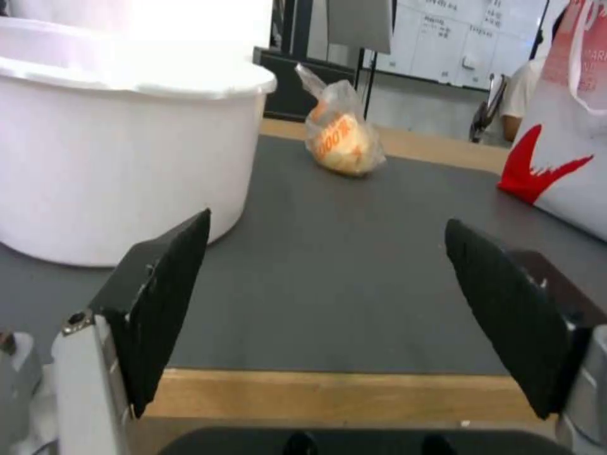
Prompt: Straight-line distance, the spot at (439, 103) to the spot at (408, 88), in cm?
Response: 36.8 cm

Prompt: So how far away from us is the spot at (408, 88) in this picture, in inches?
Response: 116.2 in

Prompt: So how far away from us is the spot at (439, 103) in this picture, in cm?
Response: 304.2 cm

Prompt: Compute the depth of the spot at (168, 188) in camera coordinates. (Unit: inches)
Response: 7.1 in

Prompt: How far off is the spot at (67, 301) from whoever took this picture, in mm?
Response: 167 mm

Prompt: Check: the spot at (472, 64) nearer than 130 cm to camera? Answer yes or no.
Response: no

